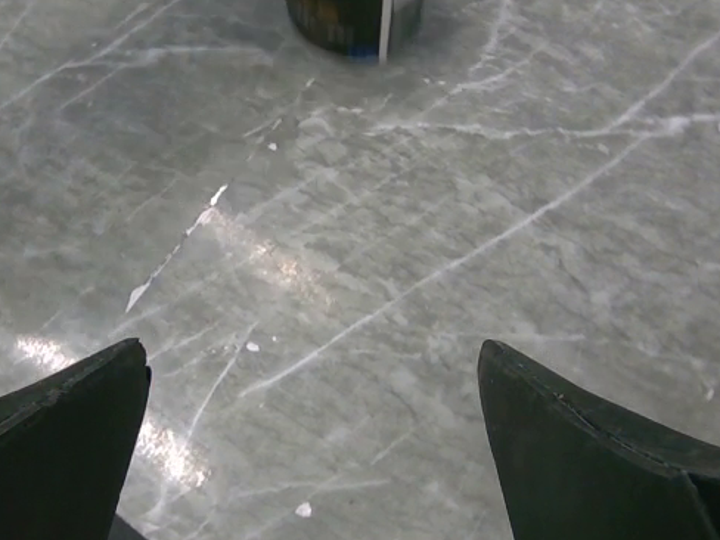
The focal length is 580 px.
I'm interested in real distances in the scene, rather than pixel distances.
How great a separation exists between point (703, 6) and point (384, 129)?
0.255 metres

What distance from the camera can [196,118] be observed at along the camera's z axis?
0.418 metres

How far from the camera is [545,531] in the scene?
0.103 metres

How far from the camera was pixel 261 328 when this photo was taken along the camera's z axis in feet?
1.247

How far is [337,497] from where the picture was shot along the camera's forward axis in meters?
0.354

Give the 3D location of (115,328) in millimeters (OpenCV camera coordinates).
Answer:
(-164, 39, 380)

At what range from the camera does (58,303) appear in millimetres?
384

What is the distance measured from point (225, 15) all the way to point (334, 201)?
0.568 feet

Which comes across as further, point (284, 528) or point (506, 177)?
point (506, 177)

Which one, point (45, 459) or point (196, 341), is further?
point (196, 341)

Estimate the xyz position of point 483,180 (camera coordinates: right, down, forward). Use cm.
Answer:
(8.5, -6.1, 40.6)

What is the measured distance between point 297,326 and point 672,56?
13.07 inches

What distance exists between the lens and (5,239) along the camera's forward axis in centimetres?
39.5

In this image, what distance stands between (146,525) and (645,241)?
372 mm

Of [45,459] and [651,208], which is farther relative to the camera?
[651,208]

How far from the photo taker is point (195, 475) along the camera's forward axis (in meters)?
0.357

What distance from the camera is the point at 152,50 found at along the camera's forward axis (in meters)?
0.431

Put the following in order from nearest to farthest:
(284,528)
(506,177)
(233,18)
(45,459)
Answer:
1. (45,459)
2. (284,528)
3. (506,177)
4. (233,18)

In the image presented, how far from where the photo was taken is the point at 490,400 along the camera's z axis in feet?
0.460

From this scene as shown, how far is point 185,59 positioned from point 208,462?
29.0 centimetres

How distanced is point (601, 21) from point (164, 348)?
39.2cm

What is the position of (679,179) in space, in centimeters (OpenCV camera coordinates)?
(21.9, -6.2, 40.7)

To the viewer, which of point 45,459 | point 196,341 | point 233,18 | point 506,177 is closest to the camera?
point 45,459
